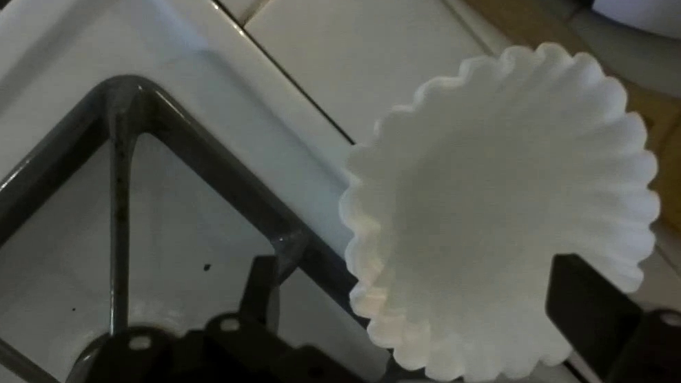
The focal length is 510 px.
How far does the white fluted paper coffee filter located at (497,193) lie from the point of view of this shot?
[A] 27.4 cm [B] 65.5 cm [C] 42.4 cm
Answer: A
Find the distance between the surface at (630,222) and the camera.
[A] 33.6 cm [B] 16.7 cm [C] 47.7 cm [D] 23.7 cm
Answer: D
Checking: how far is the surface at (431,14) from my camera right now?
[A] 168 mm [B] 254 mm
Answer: B
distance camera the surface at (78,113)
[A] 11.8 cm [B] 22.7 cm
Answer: B
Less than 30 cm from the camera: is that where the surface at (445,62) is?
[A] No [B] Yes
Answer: B
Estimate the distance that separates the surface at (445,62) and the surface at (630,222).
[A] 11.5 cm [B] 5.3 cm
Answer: A
